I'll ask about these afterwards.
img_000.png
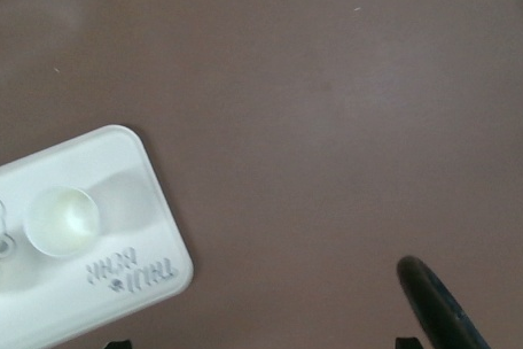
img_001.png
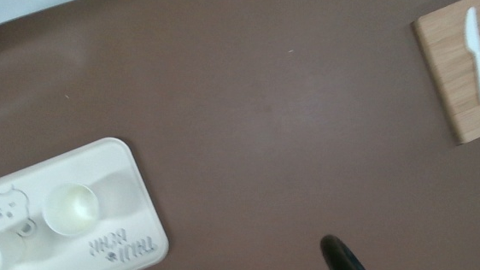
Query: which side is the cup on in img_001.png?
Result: left
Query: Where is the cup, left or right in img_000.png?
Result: left
